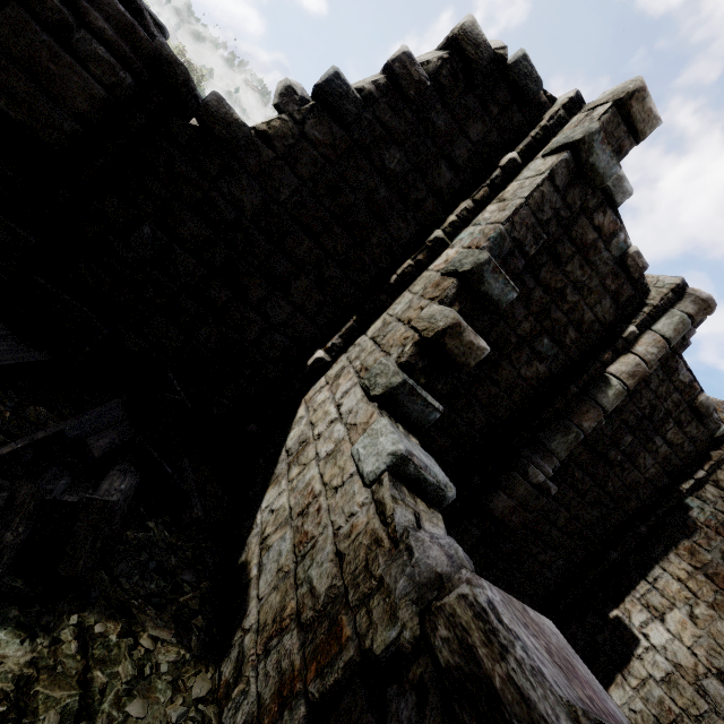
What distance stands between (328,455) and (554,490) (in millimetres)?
5565

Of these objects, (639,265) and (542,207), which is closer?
(542,207)

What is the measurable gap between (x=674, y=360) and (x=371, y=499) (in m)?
8.73

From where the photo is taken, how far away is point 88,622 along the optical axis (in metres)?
2.60

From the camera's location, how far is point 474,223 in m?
5.67

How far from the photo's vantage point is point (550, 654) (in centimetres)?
176

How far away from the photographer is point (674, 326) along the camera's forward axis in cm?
716

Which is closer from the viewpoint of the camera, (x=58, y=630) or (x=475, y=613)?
(x=475, y=613)

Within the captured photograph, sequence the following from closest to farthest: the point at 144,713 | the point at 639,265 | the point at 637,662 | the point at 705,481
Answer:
the point at 144,713
the point at 639,265
the point at 637,662
the point at 705,481

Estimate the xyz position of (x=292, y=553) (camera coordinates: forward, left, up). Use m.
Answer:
(3.30, 0.63, -1.75)

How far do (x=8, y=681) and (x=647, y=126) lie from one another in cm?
860

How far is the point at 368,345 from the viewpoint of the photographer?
5.38m

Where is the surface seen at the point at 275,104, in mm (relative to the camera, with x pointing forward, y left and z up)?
(5027, 1202, 3574)

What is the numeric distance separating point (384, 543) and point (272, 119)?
17.7 ft

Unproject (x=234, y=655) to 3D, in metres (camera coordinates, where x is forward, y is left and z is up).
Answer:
(2.97, 1.04, -2.41)

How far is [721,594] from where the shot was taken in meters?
7.68

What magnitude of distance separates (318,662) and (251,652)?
2.74 feet

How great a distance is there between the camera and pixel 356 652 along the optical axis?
2.20 m

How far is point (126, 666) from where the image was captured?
2.55 metres

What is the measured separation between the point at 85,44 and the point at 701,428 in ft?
43.9

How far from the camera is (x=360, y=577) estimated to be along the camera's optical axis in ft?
8.36

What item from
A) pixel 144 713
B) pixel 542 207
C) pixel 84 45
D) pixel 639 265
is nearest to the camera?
pixel 144 713

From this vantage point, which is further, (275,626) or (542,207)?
(542,207)
